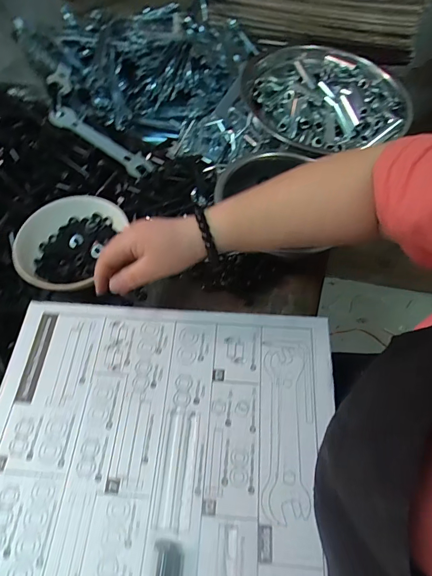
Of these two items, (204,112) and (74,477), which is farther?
(204,112)

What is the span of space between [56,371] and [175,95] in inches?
20.79

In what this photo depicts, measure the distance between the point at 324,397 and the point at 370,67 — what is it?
1.798ft

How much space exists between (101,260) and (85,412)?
150 millimetres

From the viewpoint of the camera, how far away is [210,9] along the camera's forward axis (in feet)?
2.608

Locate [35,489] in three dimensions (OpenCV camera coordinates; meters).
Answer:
(-0.161, 0.180, 0.353)

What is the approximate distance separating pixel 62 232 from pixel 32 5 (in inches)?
17.34

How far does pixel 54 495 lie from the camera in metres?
0.351

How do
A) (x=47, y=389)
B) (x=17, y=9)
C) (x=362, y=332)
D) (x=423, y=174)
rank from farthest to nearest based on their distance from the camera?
(x=362, y=332)
(x=17, y=9)
(x=47, y=389)
(x=423, y=174)

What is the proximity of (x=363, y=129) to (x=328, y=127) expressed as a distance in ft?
0.176

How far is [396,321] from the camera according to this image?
130.7 centimetres

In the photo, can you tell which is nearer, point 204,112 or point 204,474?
point 204,474

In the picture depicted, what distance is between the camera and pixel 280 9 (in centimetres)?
76.9

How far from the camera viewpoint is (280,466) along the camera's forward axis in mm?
364

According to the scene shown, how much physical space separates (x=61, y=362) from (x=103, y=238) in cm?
17.7

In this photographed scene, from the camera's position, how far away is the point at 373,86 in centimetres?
63.9

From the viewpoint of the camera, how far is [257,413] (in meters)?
0.388

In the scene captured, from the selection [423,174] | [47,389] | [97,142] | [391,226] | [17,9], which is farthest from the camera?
[17,9]

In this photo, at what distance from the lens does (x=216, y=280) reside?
0.511 meters

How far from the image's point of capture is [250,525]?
0.338 metres

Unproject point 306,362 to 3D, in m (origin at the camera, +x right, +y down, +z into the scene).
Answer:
(0.094, 0.077, 0.413)

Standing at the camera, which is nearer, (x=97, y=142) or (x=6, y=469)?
(x=6, y=469)

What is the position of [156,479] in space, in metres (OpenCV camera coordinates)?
(-0.054, 0.172, 0.358)
